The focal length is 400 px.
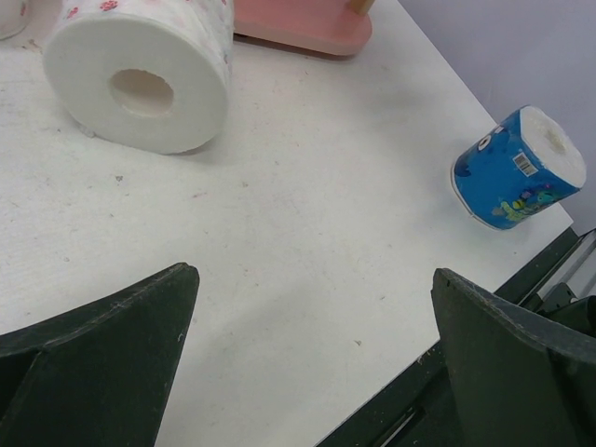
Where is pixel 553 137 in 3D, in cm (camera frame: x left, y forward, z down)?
(-28.1, 42.1, -9.5)

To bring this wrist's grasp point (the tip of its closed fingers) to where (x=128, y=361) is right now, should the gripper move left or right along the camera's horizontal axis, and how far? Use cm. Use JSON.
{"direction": "left", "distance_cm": 4.8}

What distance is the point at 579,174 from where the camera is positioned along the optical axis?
0.408 m

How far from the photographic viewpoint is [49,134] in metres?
0.285

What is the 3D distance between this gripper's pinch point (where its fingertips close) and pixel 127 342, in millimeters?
68

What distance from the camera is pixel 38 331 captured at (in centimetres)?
8.8

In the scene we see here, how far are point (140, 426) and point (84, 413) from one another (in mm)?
29

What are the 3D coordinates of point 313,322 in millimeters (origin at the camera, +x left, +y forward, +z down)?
(-12, 298, 74)

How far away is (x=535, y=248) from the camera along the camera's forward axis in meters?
0.490

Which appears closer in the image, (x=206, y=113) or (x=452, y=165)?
(x=206, y=113)

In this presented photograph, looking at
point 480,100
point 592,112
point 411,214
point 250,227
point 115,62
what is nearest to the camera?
point 115,62

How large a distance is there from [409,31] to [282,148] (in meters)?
0.415

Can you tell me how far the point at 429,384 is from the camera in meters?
0.319

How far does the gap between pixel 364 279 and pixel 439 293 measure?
0.204m

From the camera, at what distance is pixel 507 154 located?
40.8cm

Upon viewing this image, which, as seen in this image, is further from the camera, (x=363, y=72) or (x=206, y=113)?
(x=363, y=72)

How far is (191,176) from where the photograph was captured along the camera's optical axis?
318 mm

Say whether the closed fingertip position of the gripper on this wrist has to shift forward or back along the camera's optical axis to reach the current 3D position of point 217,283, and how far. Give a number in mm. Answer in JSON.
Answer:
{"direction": "forward", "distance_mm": 133}

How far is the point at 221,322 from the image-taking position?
0.269m

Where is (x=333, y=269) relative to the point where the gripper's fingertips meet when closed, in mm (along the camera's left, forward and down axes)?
(-25, 183, 19)

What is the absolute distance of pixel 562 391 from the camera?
0.208ft

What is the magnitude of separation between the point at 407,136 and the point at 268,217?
243 mm

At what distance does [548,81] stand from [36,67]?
2.161 feet

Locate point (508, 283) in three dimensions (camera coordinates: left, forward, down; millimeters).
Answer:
(-235, 429, 67)

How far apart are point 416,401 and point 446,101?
17.45 inches

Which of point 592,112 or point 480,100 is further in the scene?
point 480,100

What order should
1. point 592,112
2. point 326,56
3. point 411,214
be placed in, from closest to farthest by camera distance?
point 411,214, point 326,56, point 592,112
